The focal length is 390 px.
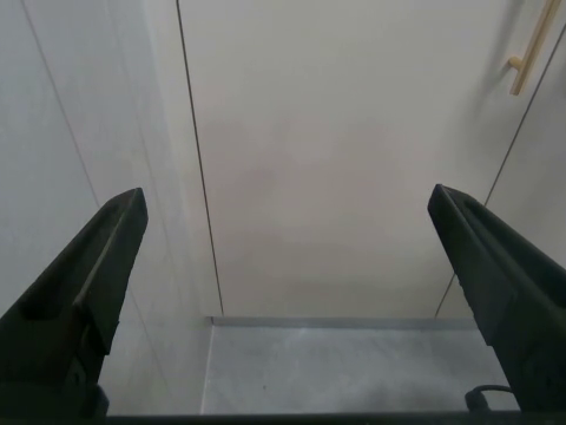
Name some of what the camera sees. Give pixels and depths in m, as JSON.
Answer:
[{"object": "grey floor", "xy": [321, 372], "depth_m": 0.739}]

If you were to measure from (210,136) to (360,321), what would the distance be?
0.508 m

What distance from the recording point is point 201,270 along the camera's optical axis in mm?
649

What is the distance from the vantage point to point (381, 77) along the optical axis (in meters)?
0.433

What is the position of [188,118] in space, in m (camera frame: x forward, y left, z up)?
(0.459, 0.116, 0.114)

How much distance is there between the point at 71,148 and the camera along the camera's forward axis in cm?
22.6

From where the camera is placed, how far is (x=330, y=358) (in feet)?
2.487

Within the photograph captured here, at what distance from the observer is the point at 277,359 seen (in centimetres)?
74.8

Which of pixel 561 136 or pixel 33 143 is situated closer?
pixel 33 143

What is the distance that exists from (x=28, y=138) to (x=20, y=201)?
0.032 meters

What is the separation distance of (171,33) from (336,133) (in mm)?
220

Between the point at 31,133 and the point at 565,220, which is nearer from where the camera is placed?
the point at 31,133

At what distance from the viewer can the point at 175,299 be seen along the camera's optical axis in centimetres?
49.1

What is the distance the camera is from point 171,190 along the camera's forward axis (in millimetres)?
475

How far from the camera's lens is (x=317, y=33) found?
15.68 inches

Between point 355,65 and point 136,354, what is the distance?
0.372 meters

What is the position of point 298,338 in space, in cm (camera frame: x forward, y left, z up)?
(77.9, -3.1, -25.6)

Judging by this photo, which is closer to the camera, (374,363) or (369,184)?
(369,184)
